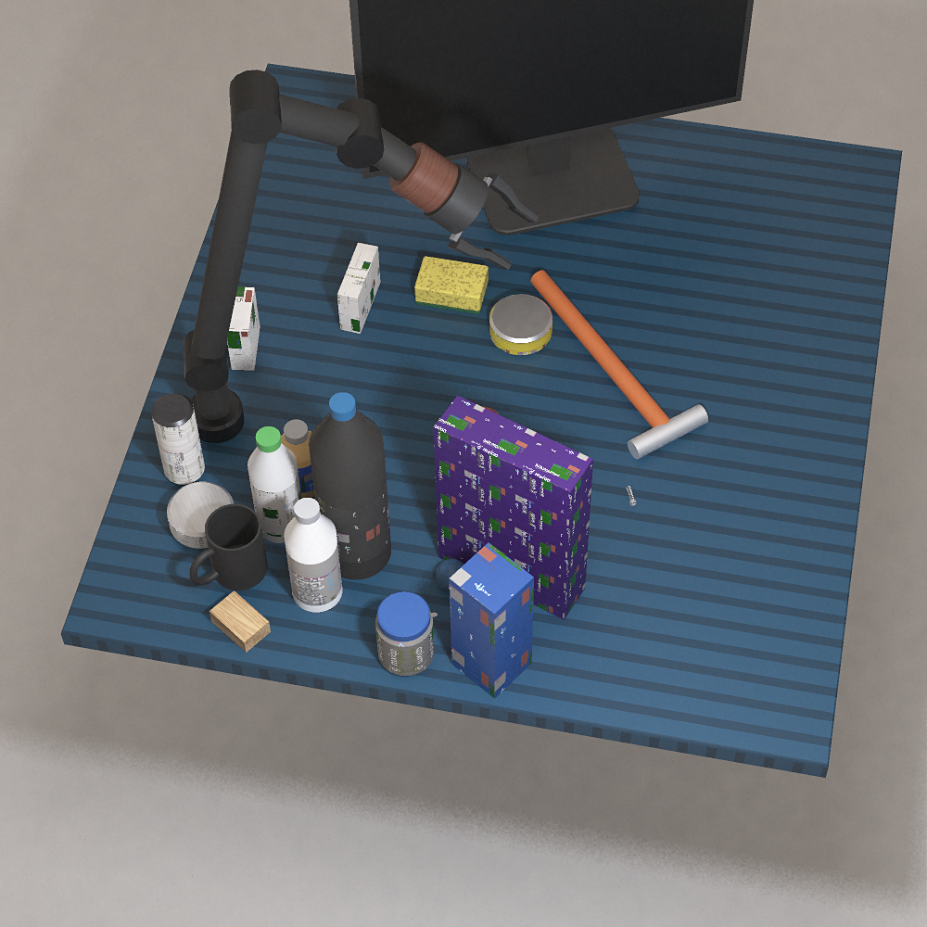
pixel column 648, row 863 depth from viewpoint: 11.2 ft.
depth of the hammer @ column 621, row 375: 9.3 ft.
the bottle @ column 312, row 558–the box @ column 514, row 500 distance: 0.8 ft.
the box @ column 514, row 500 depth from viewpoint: 8.2 ft.
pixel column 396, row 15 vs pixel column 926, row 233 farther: Pixel column 926, row 233.
